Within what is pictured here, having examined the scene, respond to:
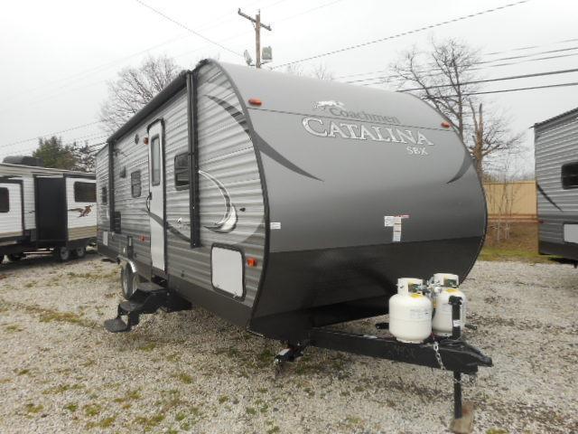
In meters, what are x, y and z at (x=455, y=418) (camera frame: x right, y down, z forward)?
(1.29, 1.56, 3.24)

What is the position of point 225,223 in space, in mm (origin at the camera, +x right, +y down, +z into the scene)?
(-566, 60, 3717)

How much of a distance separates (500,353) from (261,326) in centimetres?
291

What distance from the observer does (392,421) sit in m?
3.31

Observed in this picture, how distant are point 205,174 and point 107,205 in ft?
18.1

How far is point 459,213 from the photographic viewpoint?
412cm

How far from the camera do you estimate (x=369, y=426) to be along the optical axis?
10.7ft

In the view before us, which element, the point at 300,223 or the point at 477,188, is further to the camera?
the point at 477,188

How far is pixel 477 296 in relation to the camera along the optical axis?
725cm

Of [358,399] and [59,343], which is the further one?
[59,343]

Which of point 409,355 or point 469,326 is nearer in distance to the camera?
point 409,355

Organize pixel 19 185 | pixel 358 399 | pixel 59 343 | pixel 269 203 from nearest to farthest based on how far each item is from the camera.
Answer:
pixel 269 203 → pixel 358 399 → pixel 59 343 → pixel 19 185

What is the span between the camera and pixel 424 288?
3.29 metres

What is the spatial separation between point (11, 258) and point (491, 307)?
45.4 feet

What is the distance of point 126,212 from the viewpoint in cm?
704

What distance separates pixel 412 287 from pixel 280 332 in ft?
3.76

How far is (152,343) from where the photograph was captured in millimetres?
5250

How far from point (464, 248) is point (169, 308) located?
336 cm

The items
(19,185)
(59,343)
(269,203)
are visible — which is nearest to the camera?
(269,203)

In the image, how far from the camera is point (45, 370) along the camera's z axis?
4.48m

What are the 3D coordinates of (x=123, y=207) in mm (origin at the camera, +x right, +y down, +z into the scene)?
(-2872, -164, 7246)

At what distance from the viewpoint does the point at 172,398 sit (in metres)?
3.77

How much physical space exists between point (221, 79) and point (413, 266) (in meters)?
2.50
